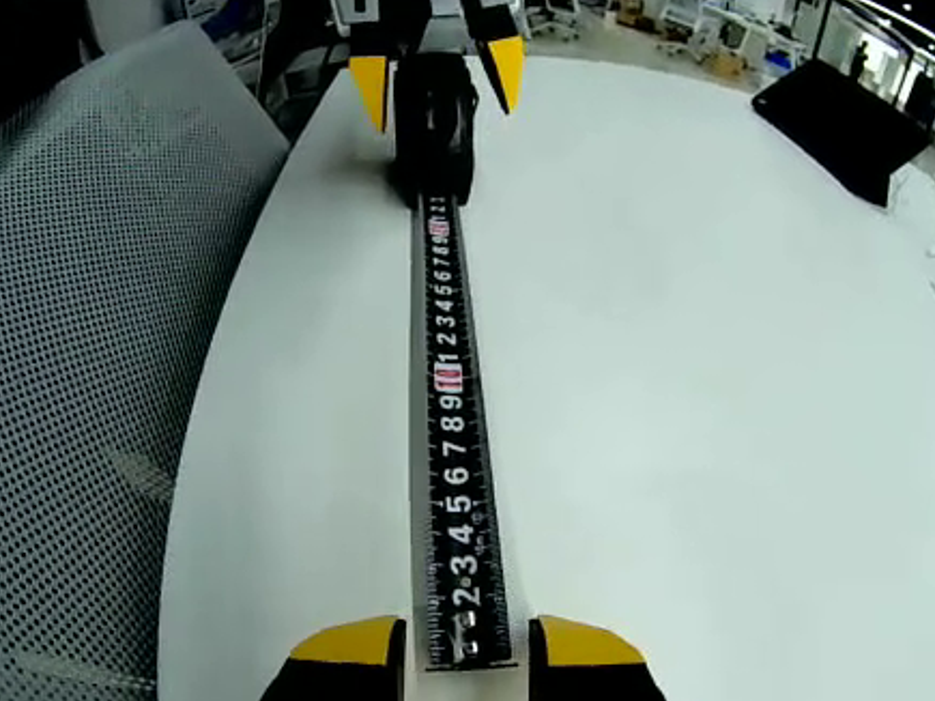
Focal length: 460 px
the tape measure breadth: 0.024 m
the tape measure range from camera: 0.132 m
